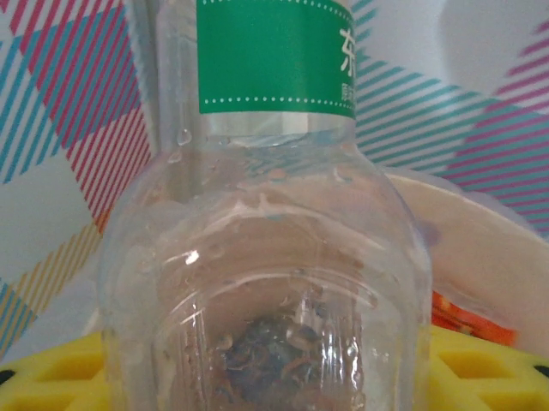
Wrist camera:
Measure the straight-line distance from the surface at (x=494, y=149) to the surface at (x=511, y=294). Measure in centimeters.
9.8

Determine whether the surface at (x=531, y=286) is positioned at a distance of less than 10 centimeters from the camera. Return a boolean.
false

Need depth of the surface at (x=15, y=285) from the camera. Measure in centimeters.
28.3

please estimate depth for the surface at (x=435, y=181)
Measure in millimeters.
209

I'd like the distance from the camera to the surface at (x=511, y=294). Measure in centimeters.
19.7

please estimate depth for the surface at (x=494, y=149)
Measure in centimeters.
23.0

